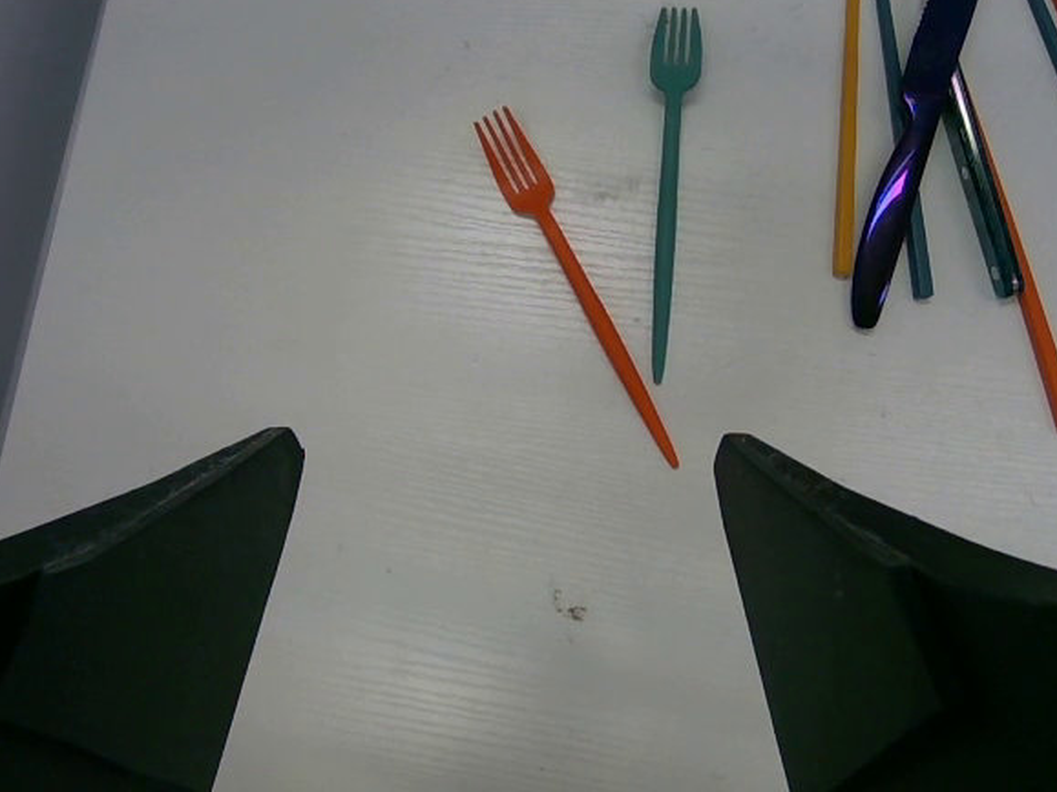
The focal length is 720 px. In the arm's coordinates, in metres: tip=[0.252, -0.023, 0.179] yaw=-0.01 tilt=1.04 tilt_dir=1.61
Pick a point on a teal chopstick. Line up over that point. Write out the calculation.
Teal chopstick: pixel (886, 26)
Going straight down, the gripper lands at: (548, 465)
Offset right in the picture ≈ 0.153 m
Offset up in the picture ≈ 0.197 m
Picture right, in the arm's axes = (cos(yaw), sin(yaw)) = (cos(-0.01), sin(-0.01)) = (1.000, -0.010)
Picture up, in the arm's axes = (-sin(yaw), cos(yaw)) = (0.010, 1.000)
Move = offset right × picture right + offset up × picture up = 0.153 × (1.000, -0.010) + 0.197 × (0.010, 1.000) = (0.155, 0.195) m
Target = tip + move = (0.252, -0.023) + (0.155, 0.195) = (0.407, 0.172) m
Length of the move = √(0.155² + 0.195²) = 0.249 m
Lined up before the move (within 0.02 m)? 0.249 ≥ 0.02, so no
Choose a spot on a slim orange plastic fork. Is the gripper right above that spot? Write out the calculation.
Slim orange plastic fork: pixel (568, 272)
Going straight down, the gripper lands at: (548, 465)
Offset right in the picture ≈ 0.009 m
Offset up in the picture ≈ 0.085 m
Picture right, in the arm's axes = (cos(yaw), sin(yaw)) = (cos(-0.01), sin(-0.01)) = (1.000, -0.010)
Picture up, in the arm's axes = (-sin(yaw), cos(yaw)) = (0.010, 1.000)
Move = offset right × picture right + offset up × picture up = 0.009 × (1.000, -0.010) + 0.085 × (0.010, 1.000) = (0.010, 0.085) m
Target = tip + move = (0.252, -0.023) + (0.010, 0.085) = (0.262, 0.062) m
Length of the move = √(0.010² + 0.085²) = 0.086 m
Lined up (within 0.02 m)? 0.086 ≥ 0.02, so no
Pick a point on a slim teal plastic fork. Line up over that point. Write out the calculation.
Slim teal plastic fork: pixel (667, 190)
Going straight down, the gripper lands at: (548, 465)
Offset right in the picture ≈ 0.054 m
Offset up in the picture ≈ 0.122 m
Picture right, in the arm's axes = (cos(yaw), sin(yaw)) = (cos(-0.01), sin(-0.01)) = (1.000, -0.010)
Picture up, in the arm's axes = (-sin(yaw), cos(yaw)) = (0.010, 1.000)
Move = offset right × picture right + offset up × picture up = 0.054 × (1.000, -0.010) + 0.122 × (0.010, 1.000) = (0.055, 0.121) m
Target = tip + move = (0.252, -0.023) + (0.055, 0.121) = (0.307, 0.098) m
Length of the move = √(0.055² + 0.121²) = 0.133 m
Lined up before the move (within 0.02 m)? 0.133 ≥ 0.02, so no
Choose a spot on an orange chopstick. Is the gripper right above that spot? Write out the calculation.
Orange chopstick: pixel (849, 99)
Going straight down, the gripper lands at: (548, 465)
Offset right in the picture ≈ 0.135 m
Offset up in the picture ≈ 0.163 m
Picture right, in the arm's axes = (cos(yaw), sin(yaw)) = (cos(-0.01), sin(-0.01)) = (1.000, -0.010)
Picture up, in the arm's axes = (-sin(yaw), cos(yaw)) = (0.010, 1.000)
Move = offset right × picture right + offset up × picture up = 0.135 × (1.000, -0.010) + 0.163 × (0.010, 1.000) = (0.137, 0.162) m
Target = tip + move = (0.252, -0.023) + (0.137, 0.162) = (0.389, 0.139) m
Length of the move = √(0.137² + 0.162²) = 0.212 m
Lined up (within 0.02 m)? 0.212 ≥ 0.02, so no
